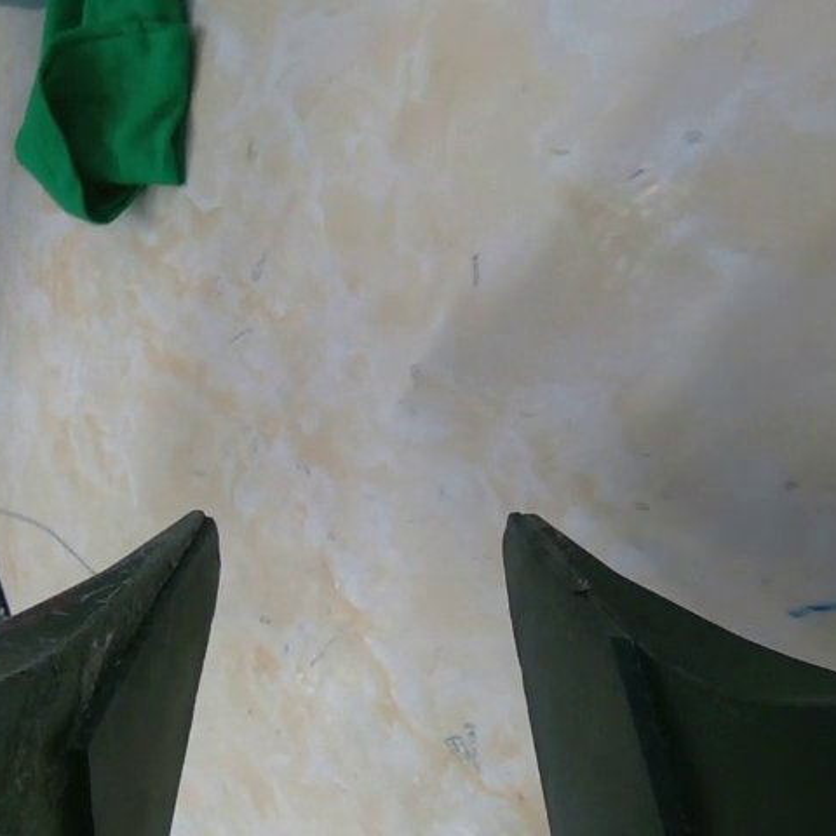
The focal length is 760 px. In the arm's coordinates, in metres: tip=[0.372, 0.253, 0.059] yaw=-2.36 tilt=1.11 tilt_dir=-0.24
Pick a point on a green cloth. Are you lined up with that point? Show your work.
Green cloth: at (100, 140)
Spot straight below the gripper: (496, 510)
Offset right in the image ~ -0.172 m
Offset up in the image ~ 0.127 m
Image right, in the arm's axes = (cos(yaw), sin(yaw)) = (cos(-2.36), sin(-2.36)) = (-0.710, -0.704)
Image up, in the arm's axes = (-sin(yaw), cos(yaw)) = (0.704, -0.710)
Move = offset right * image right + offset up * image up = -0.172 * (-0.710, -0.704) + 0.127 * (0.704, -0.710) = (0.212, 0.031) m
Target = tip + move = (0.372, 0.253) + (0.212, 0.031) = (0.584, 0.284) m
Length of the move = sqrt(0.212**2 + 0.031**2) = 0.214 m
Lined up (within 0.02 m)? 0.214 >= 0.02, so no
